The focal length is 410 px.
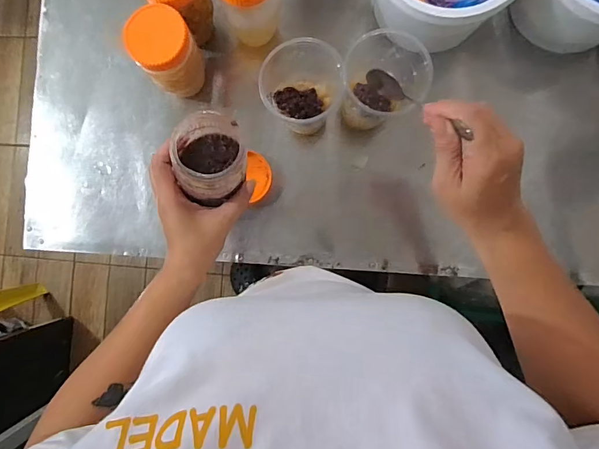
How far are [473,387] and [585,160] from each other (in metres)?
0.585

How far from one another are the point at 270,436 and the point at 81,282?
4.834ft

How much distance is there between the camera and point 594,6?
475 mm

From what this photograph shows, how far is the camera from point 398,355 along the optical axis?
260mm

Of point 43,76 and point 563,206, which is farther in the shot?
point 563,206

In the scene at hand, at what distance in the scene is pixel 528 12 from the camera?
538mm

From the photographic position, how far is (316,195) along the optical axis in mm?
582

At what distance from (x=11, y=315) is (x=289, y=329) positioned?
161.3 centimetres

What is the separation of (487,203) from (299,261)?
282 millimetres

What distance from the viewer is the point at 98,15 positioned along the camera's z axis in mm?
606

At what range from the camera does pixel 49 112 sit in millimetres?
588

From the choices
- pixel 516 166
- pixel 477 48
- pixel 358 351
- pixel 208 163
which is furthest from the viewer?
pixel 477 48

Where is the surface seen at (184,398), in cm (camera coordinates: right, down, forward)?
(-6.9, 10.2, 23.7)

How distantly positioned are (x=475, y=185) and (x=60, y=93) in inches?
23.22

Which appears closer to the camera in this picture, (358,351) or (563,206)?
(358,351)

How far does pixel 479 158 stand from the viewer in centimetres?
33.9

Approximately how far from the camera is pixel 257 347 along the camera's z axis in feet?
0.838

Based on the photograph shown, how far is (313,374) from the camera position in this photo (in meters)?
0.250

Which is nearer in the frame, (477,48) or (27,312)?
(477,48)

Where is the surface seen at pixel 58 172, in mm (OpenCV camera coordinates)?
(-368, -80, 588)

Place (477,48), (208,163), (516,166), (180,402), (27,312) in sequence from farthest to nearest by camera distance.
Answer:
1. (27,312)
2. (477,48)
3. (208,163)
4. (516,166)
5. (180,402)

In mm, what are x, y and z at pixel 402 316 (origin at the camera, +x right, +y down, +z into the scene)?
(66, 60, 278)
